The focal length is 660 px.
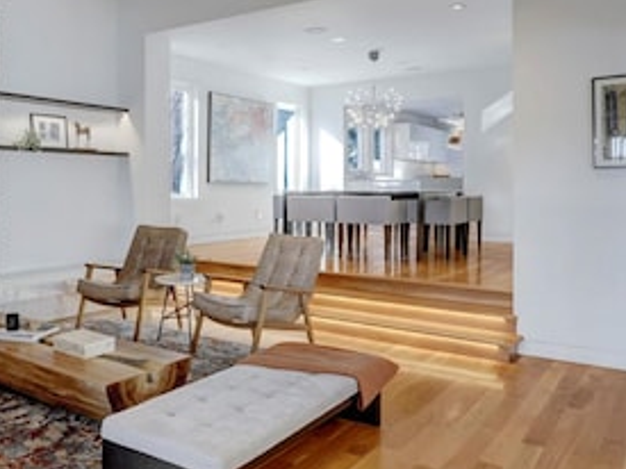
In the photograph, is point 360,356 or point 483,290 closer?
point 360,356

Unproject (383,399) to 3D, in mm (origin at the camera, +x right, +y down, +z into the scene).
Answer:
(378, 948, 4061)

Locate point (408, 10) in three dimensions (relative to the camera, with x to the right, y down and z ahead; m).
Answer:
(0.91, -2.24, 6.56)

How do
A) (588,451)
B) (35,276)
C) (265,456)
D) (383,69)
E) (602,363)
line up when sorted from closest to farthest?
(265,456) → (588,451) → (602,363) → (35,276) → (383,69)

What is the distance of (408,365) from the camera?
4.79m

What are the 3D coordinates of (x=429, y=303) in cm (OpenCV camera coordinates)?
(91, 55, 569)

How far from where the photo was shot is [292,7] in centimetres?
609

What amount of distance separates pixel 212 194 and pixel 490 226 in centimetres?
411

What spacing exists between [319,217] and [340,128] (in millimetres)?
3944

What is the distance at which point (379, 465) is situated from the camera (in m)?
3.15

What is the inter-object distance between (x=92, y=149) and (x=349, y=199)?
2926mm

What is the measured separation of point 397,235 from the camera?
9.60m

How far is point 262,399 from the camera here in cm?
290

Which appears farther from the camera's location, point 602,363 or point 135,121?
point 135,121

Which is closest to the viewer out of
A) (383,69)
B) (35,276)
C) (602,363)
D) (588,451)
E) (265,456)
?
(265,456)

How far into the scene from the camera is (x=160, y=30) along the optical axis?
6856 mm

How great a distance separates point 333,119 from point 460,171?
7.74 ft

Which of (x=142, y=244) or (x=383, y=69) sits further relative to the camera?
(x=383, y=69)

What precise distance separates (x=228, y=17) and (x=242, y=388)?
4.41 meters

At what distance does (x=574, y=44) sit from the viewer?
16.0 feet

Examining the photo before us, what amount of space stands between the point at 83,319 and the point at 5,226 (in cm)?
142

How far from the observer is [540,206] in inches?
200

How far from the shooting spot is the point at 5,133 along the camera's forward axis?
20.1 feet
